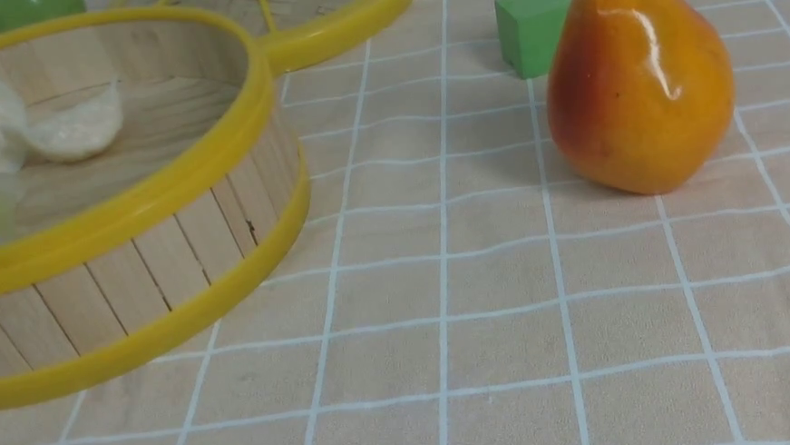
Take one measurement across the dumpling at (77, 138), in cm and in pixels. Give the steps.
True size ≈ 2.7 cm
Edges: (64, 110), (86, 158)
Size in pixels = √((86 - 64)² + (158 - 110)²) = 53 px
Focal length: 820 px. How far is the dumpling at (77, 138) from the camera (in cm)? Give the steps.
Depth = focal length × true size / size in pixels = 820 × 2.7 / 53 = 41.8 cm
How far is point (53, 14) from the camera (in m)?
0.512
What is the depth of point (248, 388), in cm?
31.9
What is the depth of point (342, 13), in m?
0.507
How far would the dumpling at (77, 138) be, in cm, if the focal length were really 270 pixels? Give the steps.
Depth = focal length × true size / size in pixels = 270 × 2.7 / 53 = 13.8 cm
